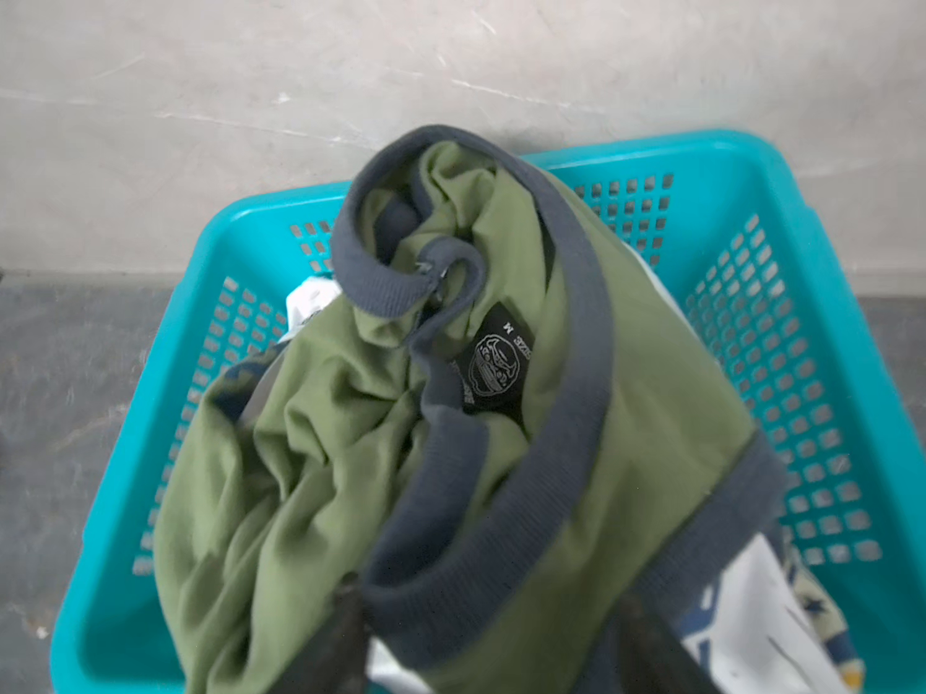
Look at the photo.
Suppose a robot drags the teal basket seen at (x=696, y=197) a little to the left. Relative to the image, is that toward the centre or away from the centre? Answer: toward the centre
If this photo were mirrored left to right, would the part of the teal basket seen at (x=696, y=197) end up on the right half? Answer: no
